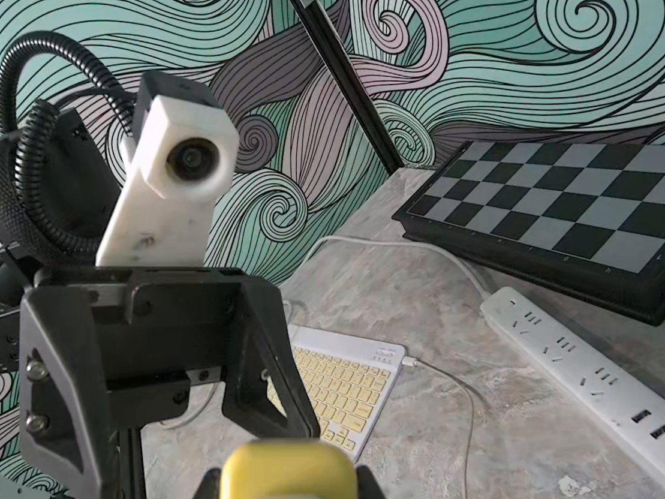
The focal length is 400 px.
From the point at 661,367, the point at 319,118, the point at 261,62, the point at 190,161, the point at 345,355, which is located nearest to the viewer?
the point at 190,161

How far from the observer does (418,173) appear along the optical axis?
0.811 metres

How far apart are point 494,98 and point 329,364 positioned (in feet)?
1.389

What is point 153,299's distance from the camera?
17.9 centimetres

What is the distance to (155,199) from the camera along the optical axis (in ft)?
0.548

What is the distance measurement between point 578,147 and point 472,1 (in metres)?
0.214

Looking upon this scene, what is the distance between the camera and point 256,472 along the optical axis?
0.242 ft

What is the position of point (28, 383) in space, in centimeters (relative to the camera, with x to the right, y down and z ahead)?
(-11.9, 4.9, 14.3)

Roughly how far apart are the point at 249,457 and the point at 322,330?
56.3cm

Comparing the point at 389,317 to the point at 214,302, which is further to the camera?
the point at 389,317

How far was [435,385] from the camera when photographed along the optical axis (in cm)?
46.2

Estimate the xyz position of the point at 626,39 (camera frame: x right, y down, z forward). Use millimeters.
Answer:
(290, -196, 451)

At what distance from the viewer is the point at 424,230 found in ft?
2.043

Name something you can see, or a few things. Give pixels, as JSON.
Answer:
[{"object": "cable", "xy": [472, 409]}]

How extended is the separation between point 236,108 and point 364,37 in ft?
0.822

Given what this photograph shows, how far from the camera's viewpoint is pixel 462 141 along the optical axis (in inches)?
28.75

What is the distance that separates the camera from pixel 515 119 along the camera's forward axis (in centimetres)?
61.5

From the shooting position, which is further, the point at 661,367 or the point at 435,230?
the point at 435,230
